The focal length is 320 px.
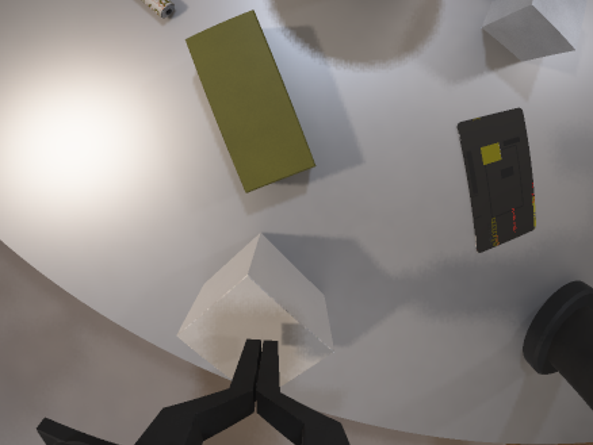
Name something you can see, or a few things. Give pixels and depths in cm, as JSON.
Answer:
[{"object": "block", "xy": [259, 313], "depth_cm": 13.0}, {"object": "card", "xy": [498, 176], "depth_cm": 16.9}]

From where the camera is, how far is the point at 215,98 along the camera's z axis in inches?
5.09

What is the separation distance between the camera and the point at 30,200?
0.17 m

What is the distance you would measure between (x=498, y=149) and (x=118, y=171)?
0.23 meters

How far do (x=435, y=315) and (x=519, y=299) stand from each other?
76 mm

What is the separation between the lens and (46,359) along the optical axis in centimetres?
28.4

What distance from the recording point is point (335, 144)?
0.17 m

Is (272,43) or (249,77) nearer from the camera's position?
(249,77)

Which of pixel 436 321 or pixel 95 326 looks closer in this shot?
pixel 436 321

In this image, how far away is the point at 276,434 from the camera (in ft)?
1.26

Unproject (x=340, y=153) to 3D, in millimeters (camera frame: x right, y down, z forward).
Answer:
(24, -37, 166)

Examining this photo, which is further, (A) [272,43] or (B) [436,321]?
(B) [436,321]

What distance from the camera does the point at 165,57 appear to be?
14.9cm

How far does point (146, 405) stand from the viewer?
0.32m

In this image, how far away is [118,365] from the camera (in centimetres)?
35.2

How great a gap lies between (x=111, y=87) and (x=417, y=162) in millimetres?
184

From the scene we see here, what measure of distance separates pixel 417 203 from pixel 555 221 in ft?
0.40

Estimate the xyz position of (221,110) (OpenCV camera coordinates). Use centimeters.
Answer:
(-3.3, -4.9, 13.1)
